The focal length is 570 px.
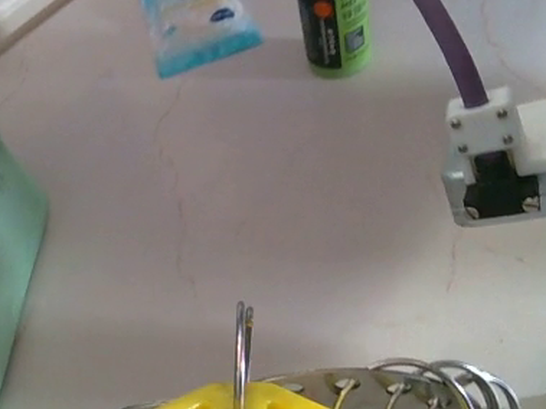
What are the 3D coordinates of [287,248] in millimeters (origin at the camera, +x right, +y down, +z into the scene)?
(8, 27, 352)

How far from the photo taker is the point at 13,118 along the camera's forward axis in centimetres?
48.6

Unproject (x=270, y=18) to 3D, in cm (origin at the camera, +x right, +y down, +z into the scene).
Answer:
(-0.3, -16.7, 50.8)

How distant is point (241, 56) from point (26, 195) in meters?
0.213

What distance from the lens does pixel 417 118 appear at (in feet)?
1.315

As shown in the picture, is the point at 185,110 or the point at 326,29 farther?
the point at 185,110

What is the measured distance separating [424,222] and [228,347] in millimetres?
138

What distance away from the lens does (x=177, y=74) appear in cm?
48.0

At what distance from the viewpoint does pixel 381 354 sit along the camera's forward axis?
300mm

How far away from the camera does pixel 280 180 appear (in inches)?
15.21

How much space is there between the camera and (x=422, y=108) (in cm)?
40.6

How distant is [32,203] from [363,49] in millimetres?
265

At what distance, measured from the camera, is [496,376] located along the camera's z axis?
0.930ft

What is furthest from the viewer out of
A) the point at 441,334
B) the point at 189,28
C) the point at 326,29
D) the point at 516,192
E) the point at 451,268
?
the point at 189,28

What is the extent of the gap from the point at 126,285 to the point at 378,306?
155 millimetres

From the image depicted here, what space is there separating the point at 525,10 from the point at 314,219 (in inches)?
9.84

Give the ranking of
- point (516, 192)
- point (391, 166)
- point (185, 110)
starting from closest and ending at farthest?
point (516, 192) < point (391, 166) < point (185, 110)

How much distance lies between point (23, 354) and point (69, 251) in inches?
2.99

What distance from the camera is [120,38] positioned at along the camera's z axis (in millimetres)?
533

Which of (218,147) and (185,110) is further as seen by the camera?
(185,110)

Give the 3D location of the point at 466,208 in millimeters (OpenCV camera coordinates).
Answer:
(68, 1, 204)

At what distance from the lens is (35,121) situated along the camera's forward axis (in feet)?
1.564
